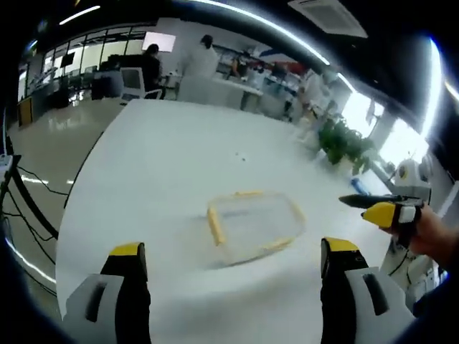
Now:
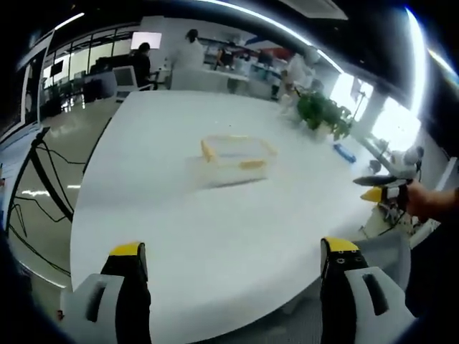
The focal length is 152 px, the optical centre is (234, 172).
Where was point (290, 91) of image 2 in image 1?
[306, 111]
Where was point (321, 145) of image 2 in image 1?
[340, 180]
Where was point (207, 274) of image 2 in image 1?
out of view
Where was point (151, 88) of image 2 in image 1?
[159, 95]
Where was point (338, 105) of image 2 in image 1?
[362, 137]
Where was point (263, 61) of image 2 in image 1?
[276, 74]
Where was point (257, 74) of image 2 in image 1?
[270, 87]
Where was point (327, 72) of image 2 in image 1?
[340, 89]
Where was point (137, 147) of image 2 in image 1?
[123, 190]
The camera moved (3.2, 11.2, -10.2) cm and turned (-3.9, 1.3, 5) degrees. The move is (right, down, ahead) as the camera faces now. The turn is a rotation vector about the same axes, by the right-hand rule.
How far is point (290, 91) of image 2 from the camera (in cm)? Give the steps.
Same point in image 1: (306, 111)
Lens distortion: too large to triangulate
Depth ~ 142.7 cm
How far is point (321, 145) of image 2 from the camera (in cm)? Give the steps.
Same point in image 1: (340, 180)
Lens distortion: too large to triangulate
Depth ~ 76.6 cm
